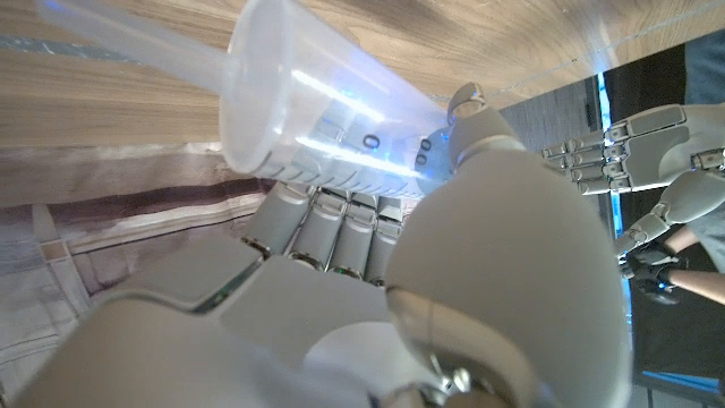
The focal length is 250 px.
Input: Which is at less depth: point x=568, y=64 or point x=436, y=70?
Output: point x=436, y=70
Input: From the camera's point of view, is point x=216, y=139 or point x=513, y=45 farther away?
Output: point x=216, y=139
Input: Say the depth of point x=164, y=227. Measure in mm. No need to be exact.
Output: 394 millimeters
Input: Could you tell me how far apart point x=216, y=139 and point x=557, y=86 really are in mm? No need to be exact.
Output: 791 millimeters
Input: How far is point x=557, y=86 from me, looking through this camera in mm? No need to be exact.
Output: 634 millimeters
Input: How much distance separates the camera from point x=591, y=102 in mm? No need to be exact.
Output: 1498 millimeters
